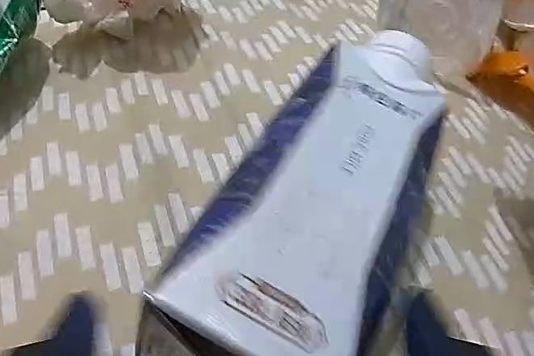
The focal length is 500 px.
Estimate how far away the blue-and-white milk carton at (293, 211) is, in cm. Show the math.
True size ≈ 4.7 cm
Endpoints: (227, 178), (403, 268)
Apparent size = sqrt((403 - 227)^2 + (268 - 178)^2) = 198 px
Distance from the camera = focal length * true size / apparent size = 500 * 4.7 / 198 = 11.9 cm
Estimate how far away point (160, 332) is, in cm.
10.1
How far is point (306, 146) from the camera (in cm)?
12.6
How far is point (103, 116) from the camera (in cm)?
19.3
